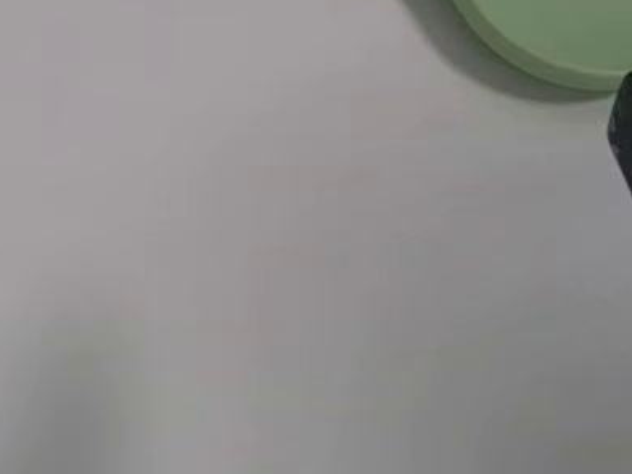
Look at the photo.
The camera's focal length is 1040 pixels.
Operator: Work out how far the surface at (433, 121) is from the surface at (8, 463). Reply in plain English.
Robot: It comes to 5 in.
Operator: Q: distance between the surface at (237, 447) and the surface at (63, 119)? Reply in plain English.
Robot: Best guess: 3 in.
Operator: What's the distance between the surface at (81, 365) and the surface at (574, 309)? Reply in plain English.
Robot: My estimate is 4 in.
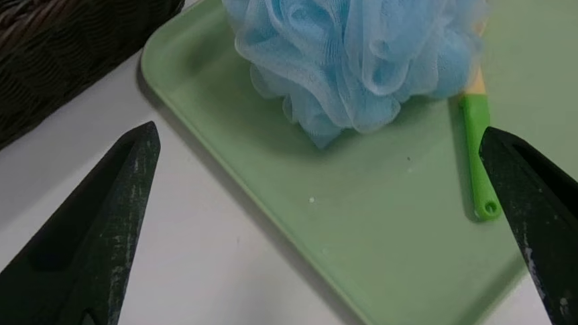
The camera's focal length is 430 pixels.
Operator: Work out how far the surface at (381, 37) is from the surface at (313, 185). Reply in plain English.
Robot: It comes to 4 in.
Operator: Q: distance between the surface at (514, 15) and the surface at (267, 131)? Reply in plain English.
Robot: Best guess: 8 in.
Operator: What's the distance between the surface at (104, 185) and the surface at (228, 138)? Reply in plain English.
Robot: My estimate is 7 in.
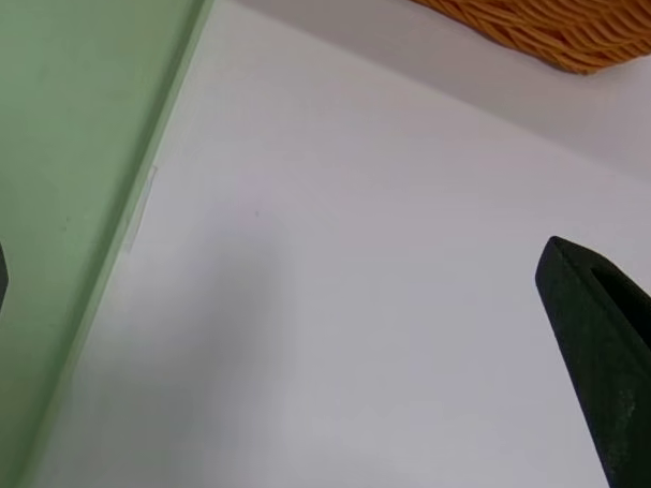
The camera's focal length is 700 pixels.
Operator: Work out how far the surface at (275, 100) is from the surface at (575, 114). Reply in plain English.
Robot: It comes to 6 in.
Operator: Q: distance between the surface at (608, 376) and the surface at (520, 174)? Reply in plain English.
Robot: Best guess: 8 in.
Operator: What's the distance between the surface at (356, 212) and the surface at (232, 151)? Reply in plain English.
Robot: My estimate is 2 in.
